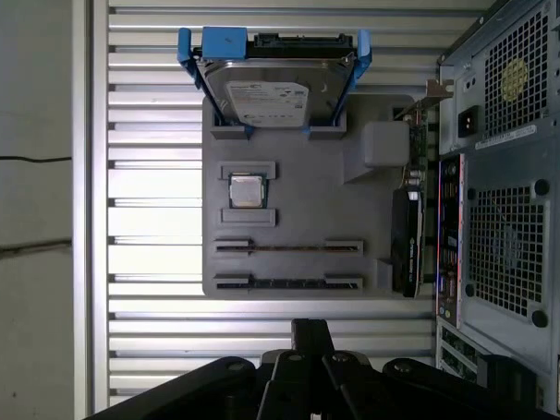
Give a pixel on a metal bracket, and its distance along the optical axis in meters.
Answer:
(438, 93), 0.251 meters

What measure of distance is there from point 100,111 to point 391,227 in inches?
12.41

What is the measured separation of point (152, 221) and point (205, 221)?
57mm

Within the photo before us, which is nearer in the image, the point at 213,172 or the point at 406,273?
the point at 406,273

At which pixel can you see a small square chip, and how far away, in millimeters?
(246, 191), 361 millimeters

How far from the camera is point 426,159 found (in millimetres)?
293

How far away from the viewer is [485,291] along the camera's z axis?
0.924 feet

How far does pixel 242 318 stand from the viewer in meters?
0.375

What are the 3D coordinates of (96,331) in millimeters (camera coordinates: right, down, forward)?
(-190, 126, 375)

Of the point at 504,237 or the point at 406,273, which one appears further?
the point at 406,273

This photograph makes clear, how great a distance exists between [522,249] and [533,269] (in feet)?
0.047

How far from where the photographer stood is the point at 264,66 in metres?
0.228

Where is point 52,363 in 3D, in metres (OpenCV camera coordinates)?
(-0.738, 0.497, 1.167)

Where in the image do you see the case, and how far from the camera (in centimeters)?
[505, 177], 25.8 centimeters

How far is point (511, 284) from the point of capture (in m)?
0.250

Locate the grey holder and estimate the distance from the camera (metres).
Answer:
[294, 191], 0.369 metres

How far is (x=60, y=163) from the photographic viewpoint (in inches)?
46.25

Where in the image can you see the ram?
[287, 246]

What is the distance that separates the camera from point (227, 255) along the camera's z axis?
1.194 feet

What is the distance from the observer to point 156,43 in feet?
1.245

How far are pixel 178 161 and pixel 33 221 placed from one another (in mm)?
1056
